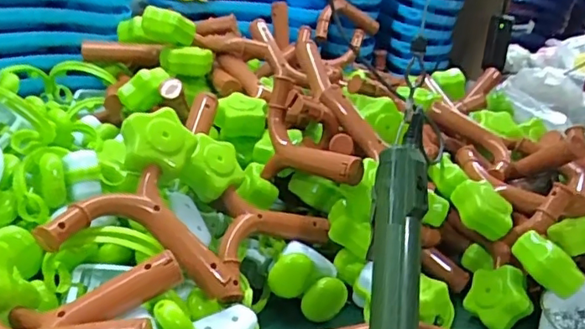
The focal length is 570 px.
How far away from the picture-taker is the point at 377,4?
967 millimetres

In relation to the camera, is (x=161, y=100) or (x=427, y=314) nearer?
(x=427, y=314)

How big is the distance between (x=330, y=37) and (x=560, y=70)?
1.557 ft

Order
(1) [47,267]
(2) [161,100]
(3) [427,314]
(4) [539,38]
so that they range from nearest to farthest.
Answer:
(1) [47,267] → (3) [427,314] → (2) [161,100] → (4) [539,38]

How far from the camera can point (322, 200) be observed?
2.181 feet

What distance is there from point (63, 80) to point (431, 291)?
565 millimetres

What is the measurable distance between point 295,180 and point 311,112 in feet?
0.276

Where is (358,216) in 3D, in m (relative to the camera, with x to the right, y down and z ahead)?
(0.071, 0.055, 0.610)

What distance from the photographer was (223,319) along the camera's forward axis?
505 mm

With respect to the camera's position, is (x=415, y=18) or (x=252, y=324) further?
(x=415, y=18)

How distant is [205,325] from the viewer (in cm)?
49.4

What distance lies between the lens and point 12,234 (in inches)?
20.07

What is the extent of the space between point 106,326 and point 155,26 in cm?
43.9

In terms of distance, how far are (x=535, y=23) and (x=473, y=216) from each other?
0.551 m

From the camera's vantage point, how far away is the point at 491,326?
595mm

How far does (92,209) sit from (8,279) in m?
0.080

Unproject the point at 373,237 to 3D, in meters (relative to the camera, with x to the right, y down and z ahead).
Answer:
(0.076, 0.069, 0.537)

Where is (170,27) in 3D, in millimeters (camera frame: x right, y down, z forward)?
(-152, -172, 709)

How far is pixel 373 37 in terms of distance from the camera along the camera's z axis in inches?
40.22

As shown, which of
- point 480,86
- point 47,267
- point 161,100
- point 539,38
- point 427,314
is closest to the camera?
point 47,267

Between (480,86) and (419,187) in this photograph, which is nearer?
(419,187)

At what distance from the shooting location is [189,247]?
0.505 m

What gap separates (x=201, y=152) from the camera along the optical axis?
1.915ft
